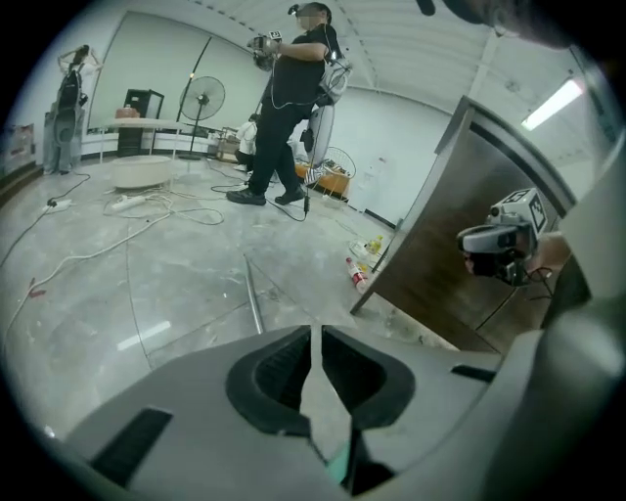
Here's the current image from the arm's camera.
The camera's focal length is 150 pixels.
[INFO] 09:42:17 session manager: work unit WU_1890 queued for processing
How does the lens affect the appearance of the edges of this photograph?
The wide-angle lens curves the scene and leaves the corners dark.

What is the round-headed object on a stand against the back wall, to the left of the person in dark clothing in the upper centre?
It is a standing electric fan.

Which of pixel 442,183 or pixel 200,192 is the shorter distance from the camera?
Pixel 442,183.

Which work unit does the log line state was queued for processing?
The log line states that work unit WU_1890 was queued.

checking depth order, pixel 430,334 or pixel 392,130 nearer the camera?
Pixel 430,334.

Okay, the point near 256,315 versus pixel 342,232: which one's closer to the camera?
The point near 256,315.

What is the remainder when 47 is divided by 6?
The remainder is 5.

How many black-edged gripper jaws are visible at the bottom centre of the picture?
Two jaws.

